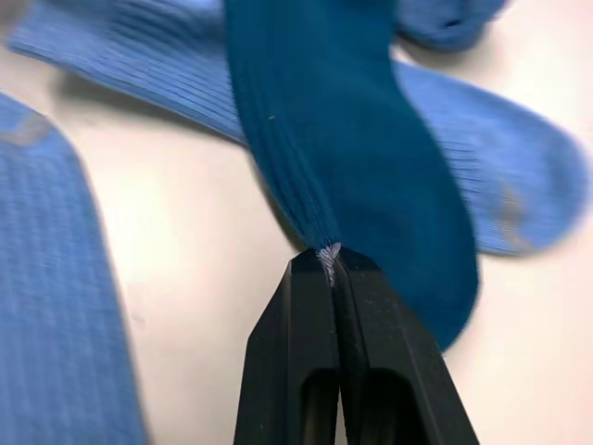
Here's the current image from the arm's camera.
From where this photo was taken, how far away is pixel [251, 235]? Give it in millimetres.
110
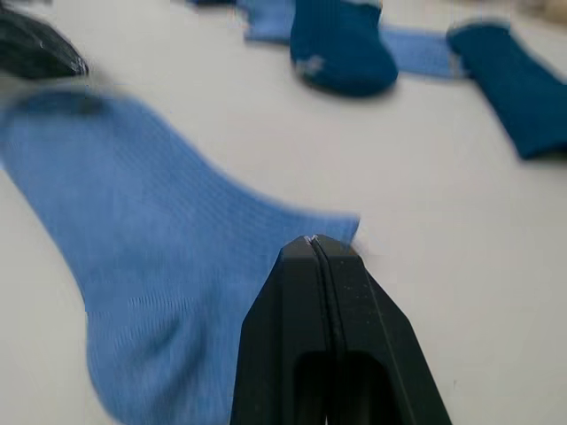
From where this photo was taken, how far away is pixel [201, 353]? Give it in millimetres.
100
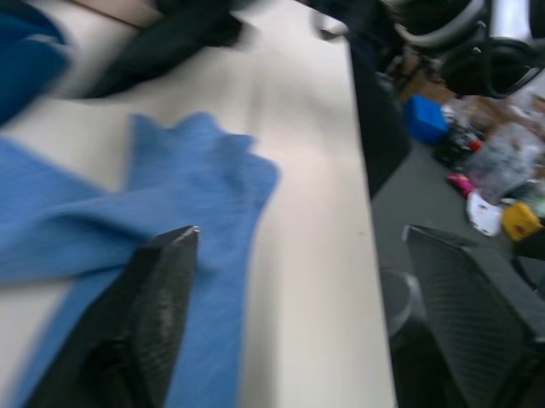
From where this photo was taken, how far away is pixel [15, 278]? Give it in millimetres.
136
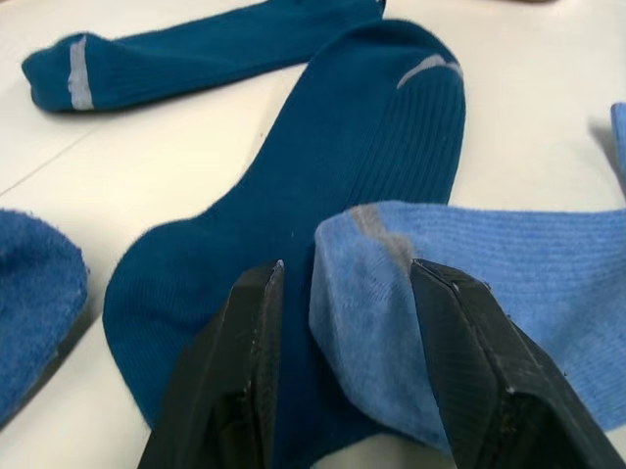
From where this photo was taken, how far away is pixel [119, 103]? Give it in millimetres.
184
